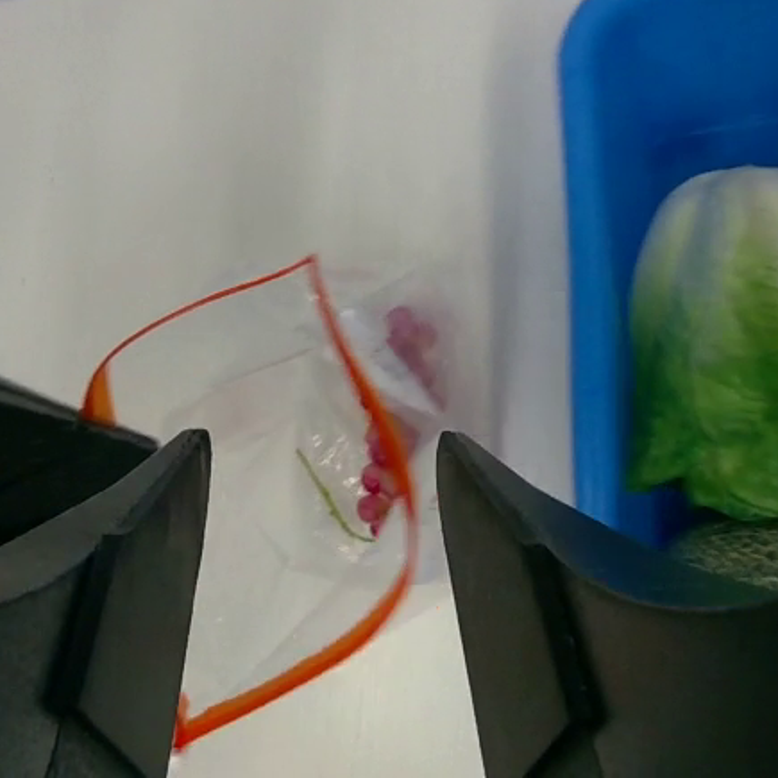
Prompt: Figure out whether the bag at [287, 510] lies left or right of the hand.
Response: left

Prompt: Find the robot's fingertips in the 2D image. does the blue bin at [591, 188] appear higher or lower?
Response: higher

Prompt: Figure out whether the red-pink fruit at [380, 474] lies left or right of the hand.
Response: right

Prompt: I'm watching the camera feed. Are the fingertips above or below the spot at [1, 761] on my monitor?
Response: above

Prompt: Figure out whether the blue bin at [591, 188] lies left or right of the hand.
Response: right

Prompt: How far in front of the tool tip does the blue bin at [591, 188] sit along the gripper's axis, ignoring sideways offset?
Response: approx. 17.9 cm

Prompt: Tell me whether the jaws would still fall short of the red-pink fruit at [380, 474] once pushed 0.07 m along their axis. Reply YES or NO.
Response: YES

